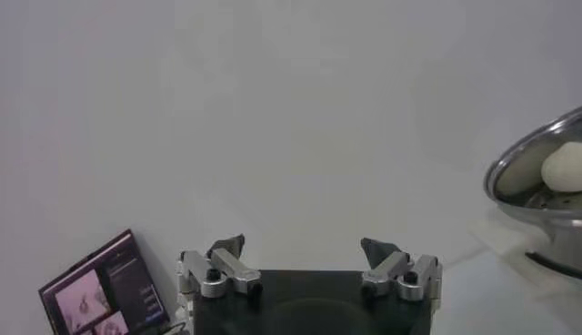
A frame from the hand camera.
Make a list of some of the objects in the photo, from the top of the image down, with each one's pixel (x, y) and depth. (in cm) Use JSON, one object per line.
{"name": "white egg", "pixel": [561, 171], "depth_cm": 37.9}
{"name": "silver metal pot", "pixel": [514, 181], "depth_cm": 41.1}
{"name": "black tablet", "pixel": [111, 290], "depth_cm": 77.2}

